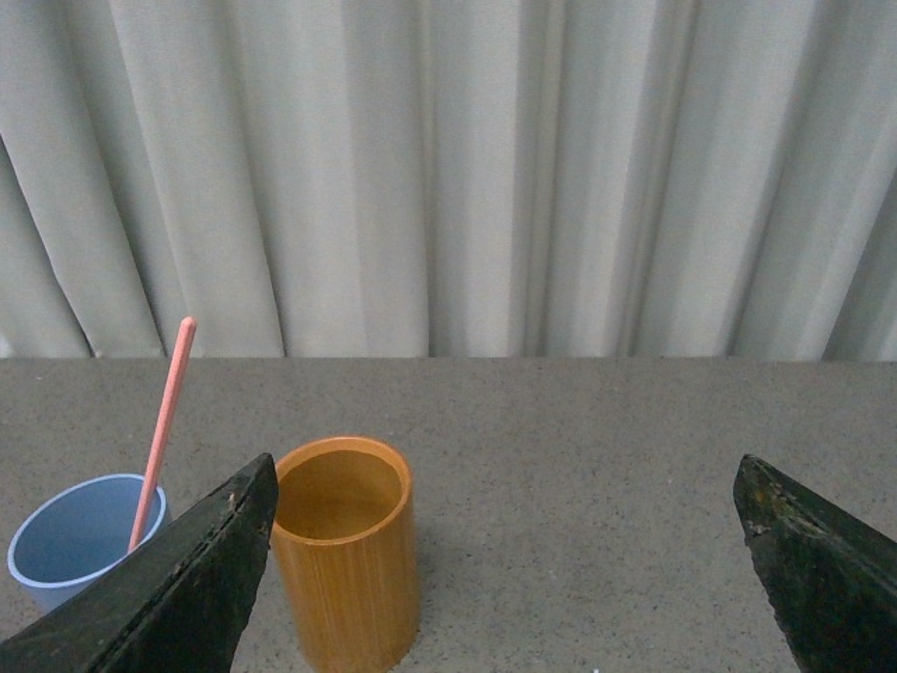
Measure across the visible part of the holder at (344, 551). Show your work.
True size ≈ 7.5 cm
Opposite edges: (276, 560), (414, 551)
Size in pixels = √((414 - 276)² + (560 - 551)²) = 138 px
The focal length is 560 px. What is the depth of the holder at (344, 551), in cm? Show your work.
Distance from the camera = focal length · true size / size in pixels = 560 · 7.5 / 138 = 30.4 cm
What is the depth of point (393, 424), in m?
0.55
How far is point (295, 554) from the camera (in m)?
0.28
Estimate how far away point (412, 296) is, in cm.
62.7
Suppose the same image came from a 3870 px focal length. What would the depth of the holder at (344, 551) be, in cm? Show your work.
Distance from the camera = focal length · true size / size in pixels = 3870 · 7.5 / 138 = 210.3 cm
